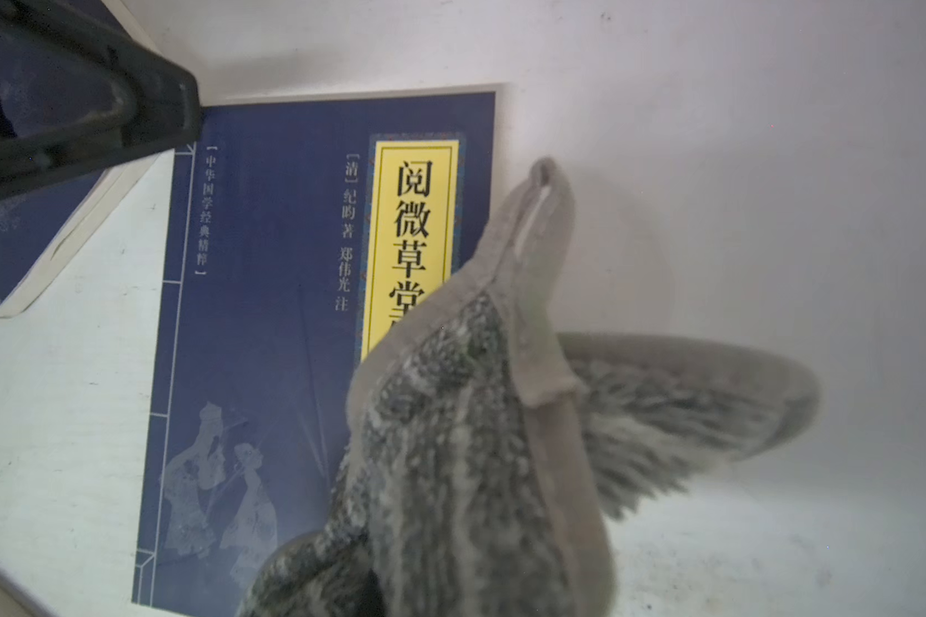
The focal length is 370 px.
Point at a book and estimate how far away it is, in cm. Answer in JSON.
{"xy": [330, 202], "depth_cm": 14.1}
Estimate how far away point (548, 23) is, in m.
0.13
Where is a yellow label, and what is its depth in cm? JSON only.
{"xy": [415, 167], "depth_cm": 13.5}
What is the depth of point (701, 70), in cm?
12.2
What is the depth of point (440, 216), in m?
0.13
